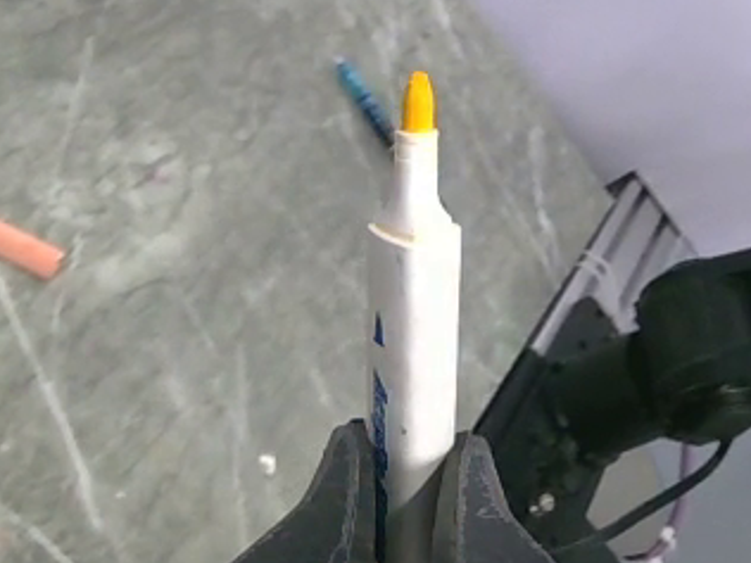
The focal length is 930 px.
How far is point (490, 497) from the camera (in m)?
0.114
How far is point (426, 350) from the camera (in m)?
0.123
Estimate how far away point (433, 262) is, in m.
0.119
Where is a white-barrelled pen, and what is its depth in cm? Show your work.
Pixel: (414, 236)
Endpoints: (369, 418), (455, 418)
Apparent size = 455 - 369 = 86 px
Actual size: about 1.2 cm
Depth = focal length * actual size / apparent size = 930 * 1.2 / 86 = 13.0 cm
